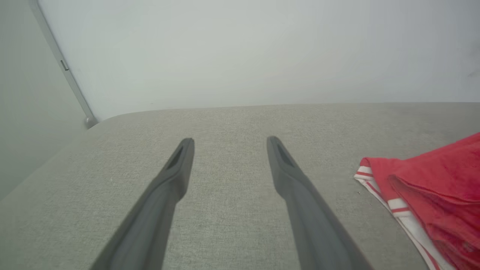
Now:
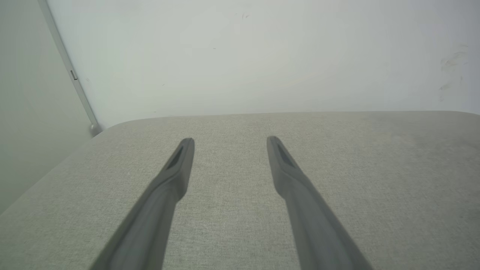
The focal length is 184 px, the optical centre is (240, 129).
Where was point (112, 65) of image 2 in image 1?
[104, 54]
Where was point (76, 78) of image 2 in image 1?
[67, 69]
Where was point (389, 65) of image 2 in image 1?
[410, 49]
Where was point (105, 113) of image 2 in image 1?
[101, 105]
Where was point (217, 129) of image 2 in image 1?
[215, 125]
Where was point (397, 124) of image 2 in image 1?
[423, 118]
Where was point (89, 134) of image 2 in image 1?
[84, 127]
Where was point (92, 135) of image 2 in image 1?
[87, 127]
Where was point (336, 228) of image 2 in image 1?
on the gripper
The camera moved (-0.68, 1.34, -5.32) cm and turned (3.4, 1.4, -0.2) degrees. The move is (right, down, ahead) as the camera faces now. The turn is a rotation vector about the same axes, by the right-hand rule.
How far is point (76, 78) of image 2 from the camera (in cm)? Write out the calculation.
Same point in image 1: (67, 69)
Lens distortion: too large to triangulate
Estimated depth: about 70.5 cm
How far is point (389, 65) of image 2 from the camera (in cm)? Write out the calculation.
Same point in image 1: (410, 49)
Lens distortion: too large to triangulate
Estimated depth: about 63.3 cm
